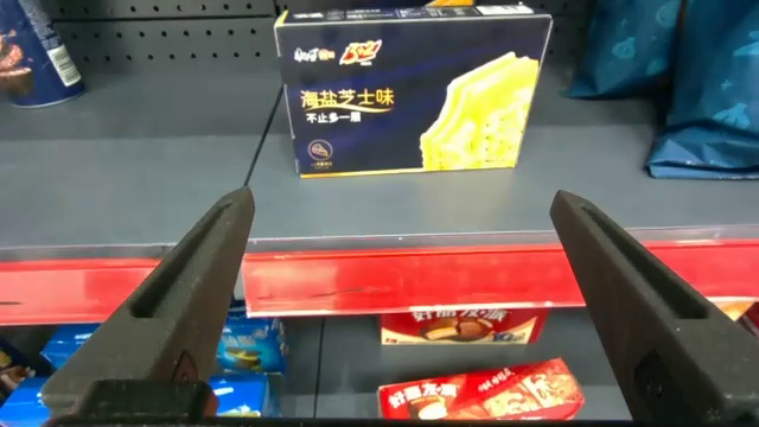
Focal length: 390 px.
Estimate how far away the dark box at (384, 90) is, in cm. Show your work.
Real size ≈ 17.6 cm
Edges: (285, 94), (536, 86)
Size in the image = √((536 - 285)² + (94 - 86)²) = 251 px
Distance = focal length × real size / size in the image = 390 × 17.6 / 251 = 27.3 cm
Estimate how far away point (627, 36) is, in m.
0.35
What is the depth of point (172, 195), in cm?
27.7
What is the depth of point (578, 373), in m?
0.61
